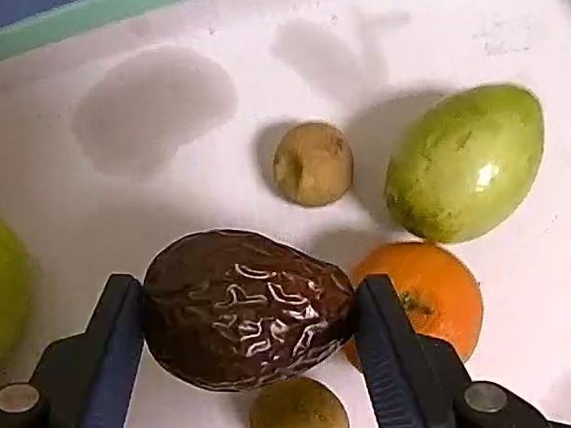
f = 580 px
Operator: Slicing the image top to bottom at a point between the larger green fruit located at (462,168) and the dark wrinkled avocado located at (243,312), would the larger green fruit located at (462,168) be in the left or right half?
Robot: Right.
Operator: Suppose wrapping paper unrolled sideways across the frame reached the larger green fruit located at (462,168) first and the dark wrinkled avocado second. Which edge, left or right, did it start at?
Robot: Right.
